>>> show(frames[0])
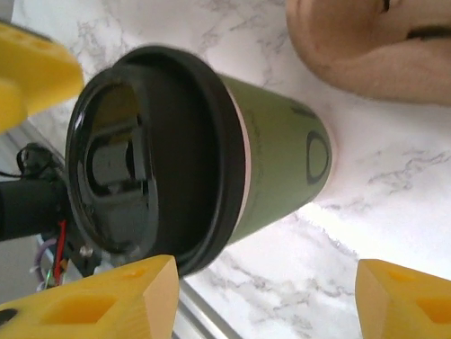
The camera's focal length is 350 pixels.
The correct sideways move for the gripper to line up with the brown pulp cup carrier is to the right.
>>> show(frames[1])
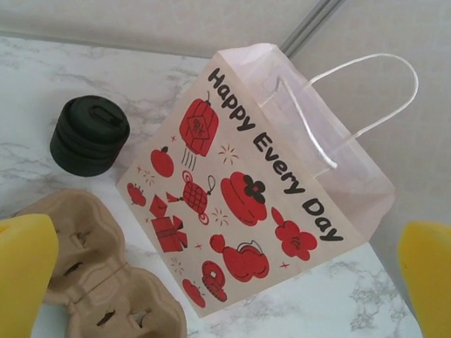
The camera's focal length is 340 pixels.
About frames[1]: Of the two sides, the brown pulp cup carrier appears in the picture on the left.
